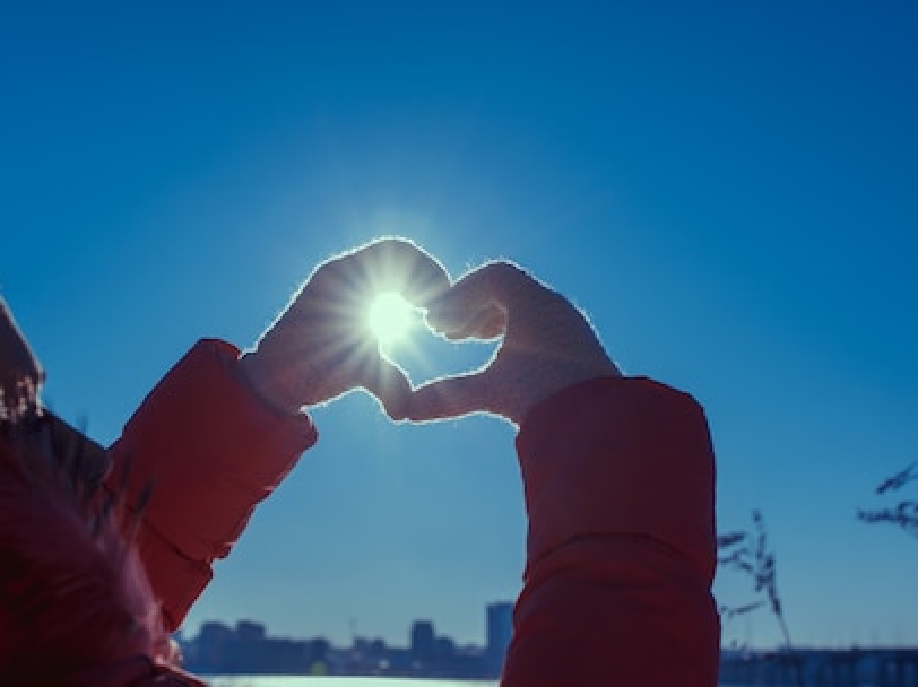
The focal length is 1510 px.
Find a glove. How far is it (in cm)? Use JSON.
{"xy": [521, 351], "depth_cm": 88.5}
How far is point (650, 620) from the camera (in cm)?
77.1
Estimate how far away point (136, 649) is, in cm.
69.7
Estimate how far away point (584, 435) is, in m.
0.82
